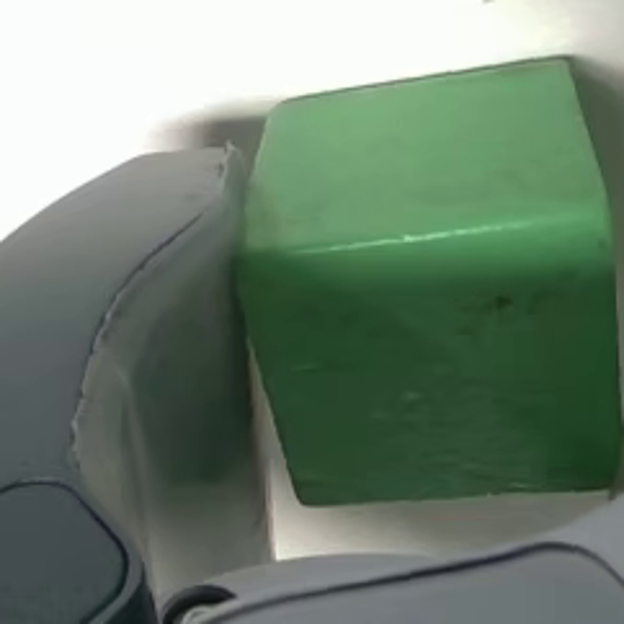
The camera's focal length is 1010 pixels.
**How much is the width of the green cube at (434, 279) in meters?**
0.039 meters

**How far from the camera would you say the green cube at (434, 279) is in meters?**
0.106 meters

